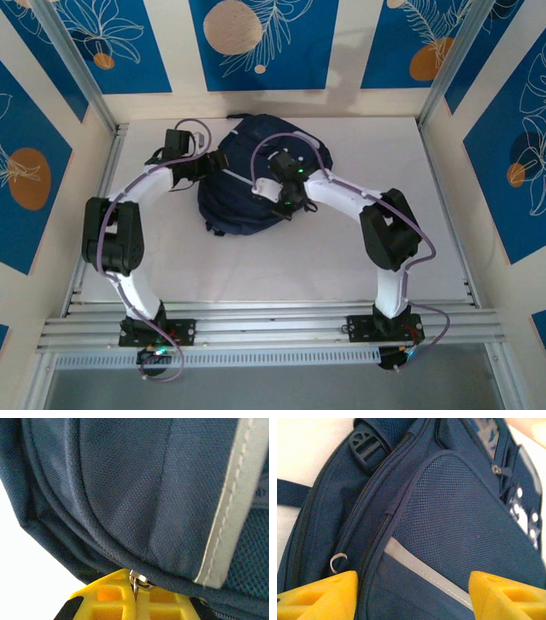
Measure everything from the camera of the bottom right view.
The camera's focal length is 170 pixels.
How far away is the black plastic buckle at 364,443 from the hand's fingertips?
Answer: roughly 119 millimeters
